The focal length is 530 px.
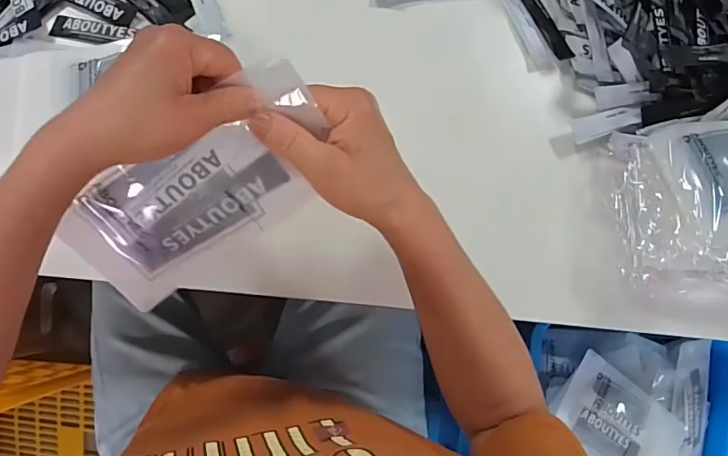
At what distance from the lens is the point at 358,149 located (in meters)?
0.310

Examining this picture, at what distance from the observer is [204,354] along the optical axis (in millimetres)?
598

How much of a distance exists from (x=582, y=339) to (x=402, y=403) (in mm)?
276

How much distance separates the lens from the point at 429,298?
353 mm

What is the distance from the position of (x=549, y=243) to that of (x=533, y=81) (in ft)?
0.547

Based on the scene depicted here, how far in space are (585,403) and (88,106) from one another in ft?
2.048

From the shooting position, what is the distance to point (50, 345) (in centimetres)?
99.7

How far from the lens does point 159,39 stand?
25.0cm

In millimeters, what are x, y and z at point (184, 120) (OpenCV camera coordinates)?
(-90, -58, 257)

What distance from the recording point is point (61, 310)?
1007 mm

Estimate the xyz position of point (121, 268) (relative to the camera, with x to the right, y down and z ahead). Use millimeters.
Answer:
(-176, 27, 355)

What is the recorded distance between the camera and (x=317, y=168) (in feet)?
0.995

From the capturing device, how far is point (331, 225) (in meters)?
0.441

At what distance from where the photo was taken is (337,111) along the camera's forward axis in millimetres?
305

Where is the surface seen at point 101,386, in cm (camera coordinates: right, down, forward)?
(-31.5, 19.0, 56.0)
